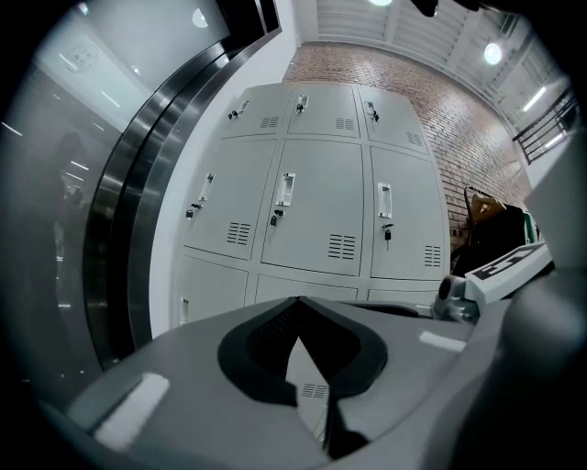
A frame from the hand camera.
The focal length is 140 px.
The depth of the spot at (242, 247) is 14.7in.
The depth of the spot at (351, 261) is 13.1in.
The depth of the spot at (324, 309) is 3.3in.
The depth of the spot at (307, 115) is 17.3in.
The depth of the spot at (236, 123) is 18.8in.
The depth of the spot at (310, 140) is 16.3in.
